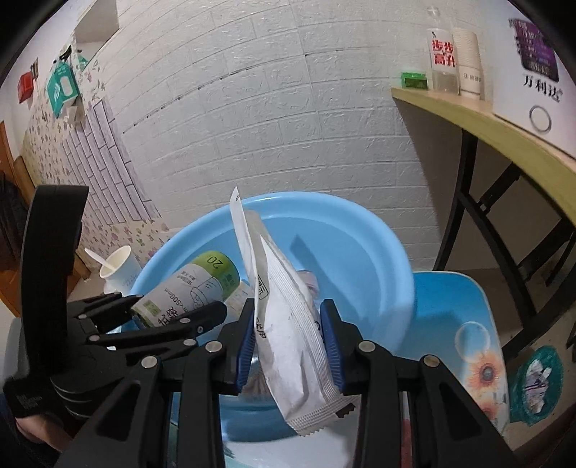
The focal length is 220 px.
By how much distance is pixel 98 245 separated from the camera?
1137mm

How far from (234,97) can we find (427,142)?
518 mm

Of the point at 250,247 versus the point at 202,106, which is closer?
the point at 250,247

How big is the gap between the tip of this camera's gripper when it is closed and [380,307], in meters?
0.069

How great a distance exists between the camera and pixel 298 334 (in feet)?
0.330

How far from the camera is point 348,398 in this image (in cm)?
8.0

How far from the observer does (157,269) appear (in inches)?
8.38

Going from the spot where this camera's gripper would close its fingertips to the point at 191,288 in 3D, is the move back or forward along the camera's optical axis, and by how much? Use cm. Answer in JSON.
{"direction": "forward", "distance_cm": 2.0}

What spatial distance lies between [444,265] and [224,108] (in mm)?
797

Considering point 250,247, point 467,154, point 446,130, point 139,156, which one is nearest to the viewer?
point 250,247

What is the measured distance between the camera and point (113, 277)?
0.814 ft

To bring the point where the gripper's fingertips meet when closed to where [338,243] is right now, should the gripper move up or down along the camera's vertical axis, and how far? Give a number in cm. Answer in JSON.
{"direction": "up", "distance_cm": 4.1}

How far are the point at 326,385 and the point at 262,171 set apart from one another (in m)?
0.604

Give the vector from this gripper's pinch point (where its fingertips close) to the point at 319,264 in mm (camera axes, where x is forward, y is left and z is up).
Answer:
(126, -34, 17)

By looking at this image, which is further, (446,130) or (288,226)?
(446,130)

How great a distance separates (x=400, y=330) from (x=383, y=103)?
0.525 m

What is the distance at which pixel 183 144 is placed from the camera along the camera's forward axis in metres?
0.580

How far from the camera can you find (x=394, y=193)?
572 mm

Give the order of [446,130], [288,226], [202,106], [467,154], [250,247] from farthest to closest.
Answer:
[202,106] > [446,130] > [467,154] > [288,226] > [250,247]

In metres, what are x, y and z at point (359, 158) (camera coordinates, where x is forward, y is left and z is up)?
(0.529, -0.188, 0.235)

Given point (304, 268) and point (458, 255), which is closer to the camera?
point (304, 268)

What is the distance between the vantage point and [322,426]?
7.5 cm

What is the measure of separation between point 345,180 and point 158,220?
30.29 inches

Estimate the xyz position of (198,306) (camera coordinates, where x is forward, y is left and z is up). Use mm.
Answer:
(148, 66, -43)

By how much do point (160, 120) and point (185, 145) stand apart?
131 mm

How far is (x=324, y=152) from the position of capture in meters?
0.539

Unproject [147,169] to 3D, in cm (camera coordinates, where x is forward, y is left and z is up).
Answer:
(65.9, 52.3, 28.9)
